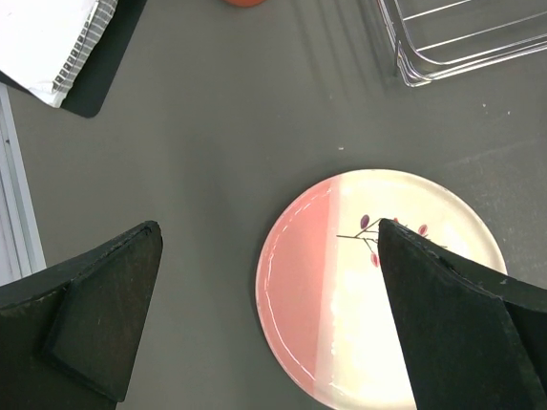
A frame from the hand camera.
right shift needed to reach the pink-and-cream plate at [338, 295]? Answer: Yes
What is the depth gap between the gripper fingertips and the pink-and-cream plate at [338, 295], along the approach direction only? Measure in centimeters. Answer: 5 cm
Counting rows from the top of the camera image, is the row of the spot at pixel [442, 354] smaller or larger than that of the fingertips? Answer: Larger
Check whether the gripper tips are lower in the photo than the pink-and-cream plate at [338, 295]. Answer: No
